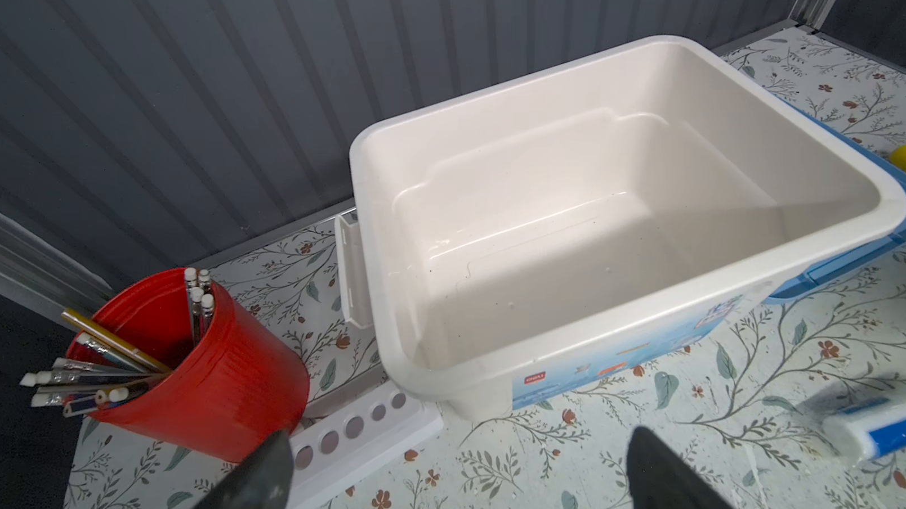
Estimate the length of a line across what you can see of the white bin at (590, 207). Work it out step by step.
True size ≈ 35.0 cm
Opposite edges: (344, 303), (823, 129)
Size in pixels = √((823 − 344)² + (303 − 129)²) = 510 px
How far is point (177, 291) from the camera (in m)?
0.31
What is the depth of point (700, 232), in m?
0.38
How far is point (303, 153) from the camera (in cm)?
49.9
